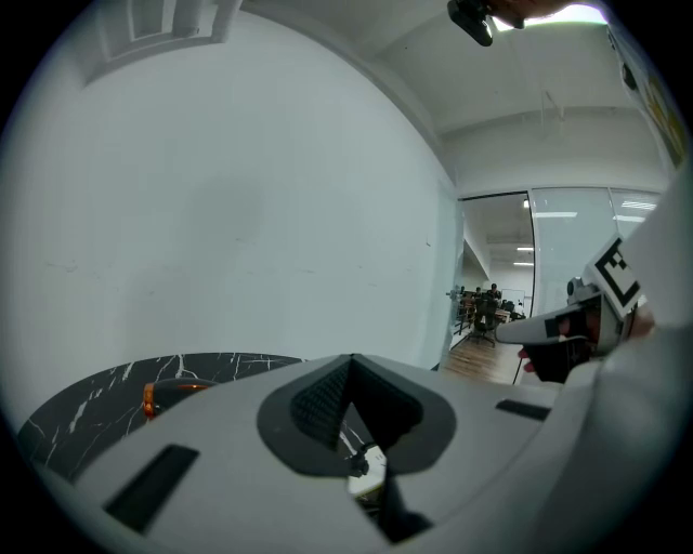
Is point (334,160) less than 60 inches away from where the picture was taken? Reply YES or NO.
YES

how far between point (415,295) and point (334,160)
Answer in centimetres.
~102.5 centimetres

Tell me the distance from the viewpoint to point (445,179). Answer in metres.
~1.596 metres

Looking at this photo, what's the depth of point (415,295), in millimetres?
~1173 millimetres

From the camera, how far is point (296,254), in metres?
~0.583 metres

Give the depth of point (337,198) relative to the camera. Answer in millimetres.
~685 millimetres

